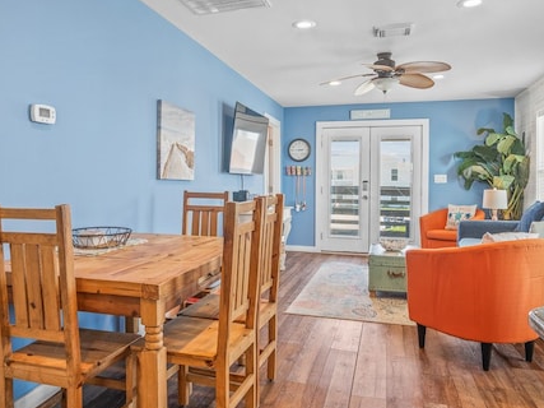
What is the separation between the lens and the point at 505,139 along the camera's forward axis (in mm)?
5982

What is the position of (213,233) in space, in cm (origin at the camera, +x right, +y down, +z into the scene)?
(-41, 21, 313)

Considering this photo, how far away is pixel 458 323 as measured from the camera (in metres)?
2.84

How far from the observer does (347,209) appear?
23.8ft

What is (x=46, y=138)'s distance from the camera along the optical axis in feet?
7.17

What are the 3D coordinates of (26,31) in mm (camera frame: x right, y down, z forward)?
(-1159, -814, 2032)

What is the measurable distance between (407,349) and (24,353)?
2.39 m

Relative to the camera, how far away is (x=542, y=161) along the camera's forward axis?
561 centimetres

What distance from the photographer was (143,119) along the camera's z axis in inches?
121

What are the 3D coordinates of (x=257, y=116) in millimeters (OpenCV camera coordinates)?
(-169, -1014, 5217)

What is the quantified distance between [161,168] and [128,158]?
1.36 feet

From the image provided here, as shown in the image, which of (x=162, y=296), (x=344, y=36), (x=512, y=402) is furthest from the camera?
(x=344, y=36)

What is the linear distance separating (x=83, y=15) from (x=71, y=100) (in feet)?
1.63

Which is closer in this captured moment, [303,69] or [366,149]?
[303,69]

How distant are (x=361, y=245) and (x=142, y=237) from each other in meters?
5.02

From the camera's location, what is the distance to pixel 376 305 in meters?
4.21

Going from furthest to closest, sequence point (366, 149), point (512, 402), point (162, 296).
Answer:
point (366, 149) > point (512, 402) > point (162, 296)

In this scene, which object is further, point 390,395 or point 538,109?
point 538,109

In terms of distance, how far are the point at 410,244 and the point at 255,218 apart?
4.27 metres

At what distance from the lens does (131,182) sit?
2.96 metres

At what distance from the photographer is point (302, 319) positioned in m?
3.75

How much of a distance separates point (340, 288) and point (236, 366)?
2.30 metres

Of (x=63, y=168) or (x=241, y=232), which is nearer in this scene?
(x=241, y=232)
